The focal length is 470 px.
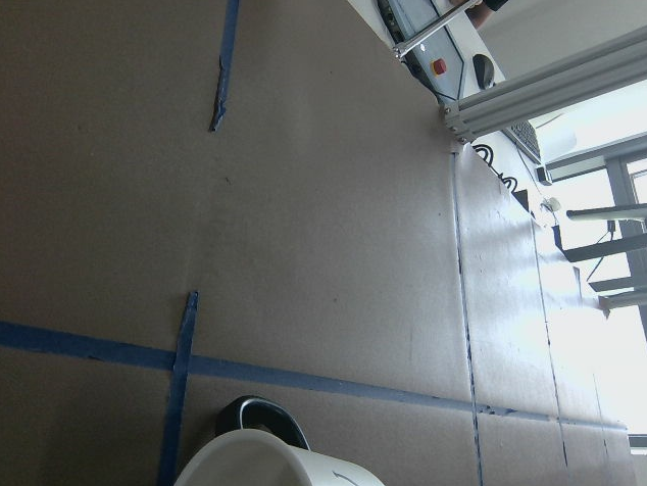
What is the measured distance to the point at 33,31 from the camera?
224mm

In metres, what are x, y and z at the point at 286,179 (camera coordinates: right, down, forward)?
(-0.028, -0.047, 0.353)

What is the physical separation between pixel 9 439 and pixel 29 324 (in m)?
0.04

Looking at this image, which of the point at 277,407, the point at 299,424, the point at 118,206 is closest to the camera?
the point at 118,206

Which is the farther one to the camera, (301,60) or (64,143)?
(301,60)

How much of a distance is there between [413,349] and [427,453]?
0.306ft

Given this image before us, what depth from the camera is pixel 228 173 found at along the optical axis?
30.7 centimetres

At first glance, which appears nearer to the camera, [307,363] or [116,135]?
[116,135]

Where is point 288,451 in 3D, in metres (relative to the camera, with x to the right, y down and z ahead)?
(-0.015, 0.092, 0.208)

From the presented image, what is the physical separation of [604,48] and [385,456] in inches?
19.84

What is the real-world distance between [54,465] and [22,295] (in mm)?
70

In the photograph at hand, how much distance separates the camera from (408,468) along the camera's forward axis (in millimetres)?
402

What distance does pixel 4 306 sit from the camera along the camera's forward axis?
0.19m

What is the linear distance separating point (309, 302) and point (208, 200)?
0.11 m

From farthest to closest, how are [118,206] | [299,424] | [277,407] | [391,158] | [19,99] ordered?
1. [391,158]
2. [299,424]
3. [277,407]
4. [118,206]
5. [19,99]

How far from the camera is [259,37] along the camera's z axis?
366 mm

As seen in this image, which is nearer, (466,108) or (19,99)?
(19,99)

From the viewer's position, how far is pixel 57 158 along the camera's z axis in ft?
0.72

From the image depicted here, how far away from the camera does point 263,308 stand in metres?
0.31

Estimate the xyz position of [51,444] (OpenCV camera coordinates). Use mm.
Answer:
(-111, 82, 192)

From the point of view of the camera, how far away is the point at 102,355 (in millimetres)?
217

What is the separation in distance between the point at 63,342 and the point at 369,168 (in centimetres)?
32.3

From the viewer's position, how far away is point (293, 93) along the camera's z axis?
385mm
